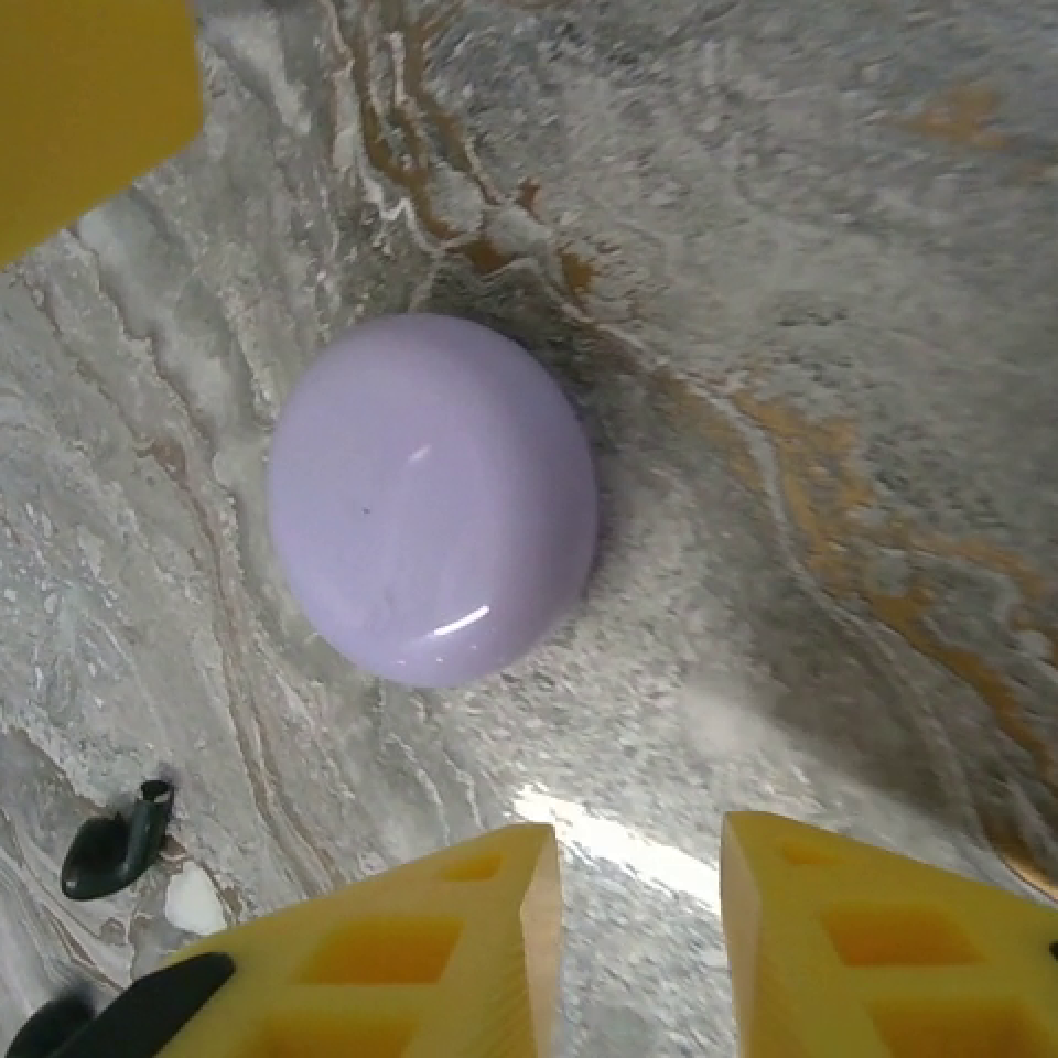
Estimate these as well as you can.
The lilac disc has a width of 4.4 cm.
